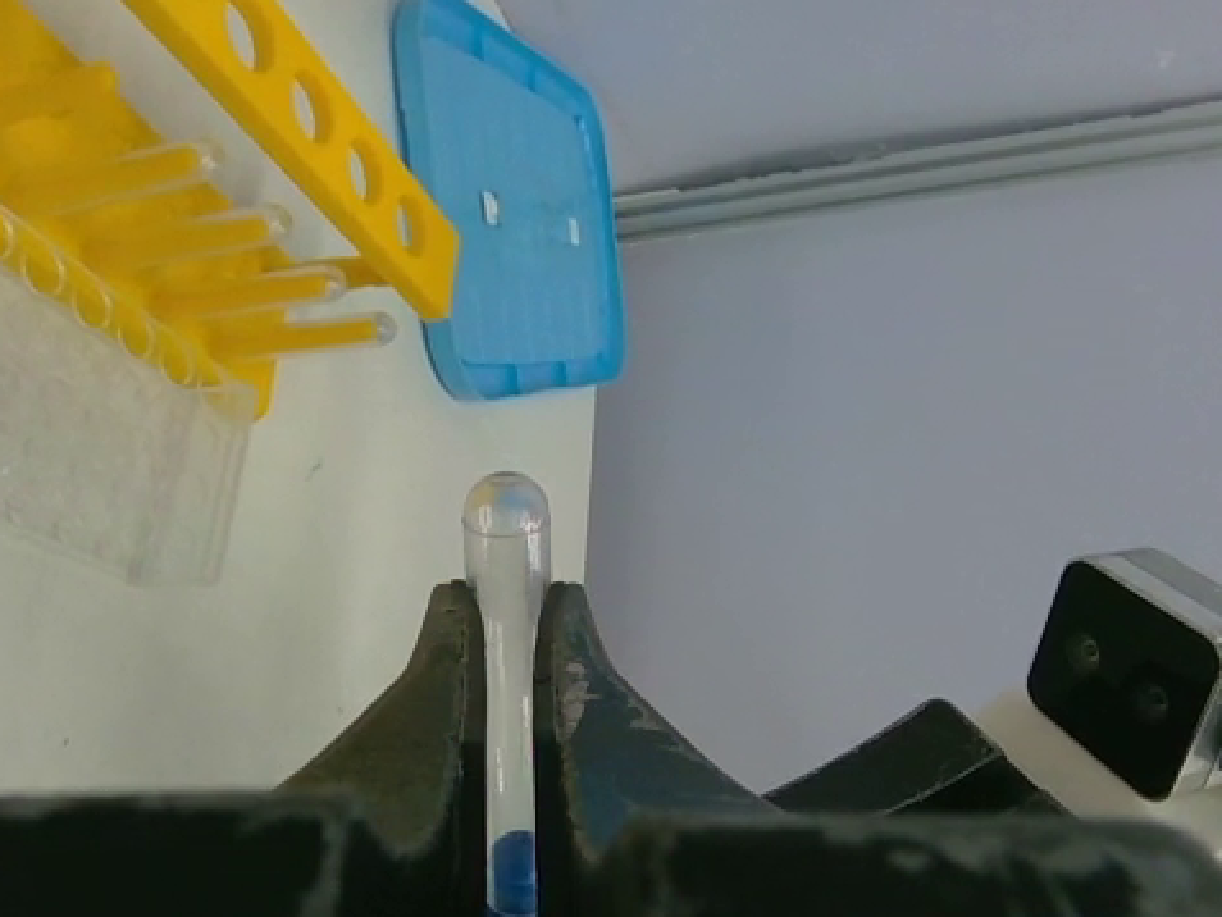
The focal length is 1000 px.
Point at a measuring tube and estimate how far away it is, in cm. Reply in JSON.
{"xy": [505, 508], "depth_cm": 13.6}
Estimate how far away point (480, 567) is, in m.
0.139
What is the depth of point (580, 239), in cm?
78.8
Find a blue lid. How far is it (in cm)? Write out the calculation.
Position in the image: (500, 129)
Edges: (489, 20), (533, 391)
Apparent span = sqrt((533 - 489)**2 + (391 - 20)**2) = 374 px
Real span ~ 24.2 cm
Distance from the camera = focal length * real span / apparent span = 1000 * 24.2 / 374 = 64.7 cm
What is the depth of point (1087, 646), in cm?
22.3
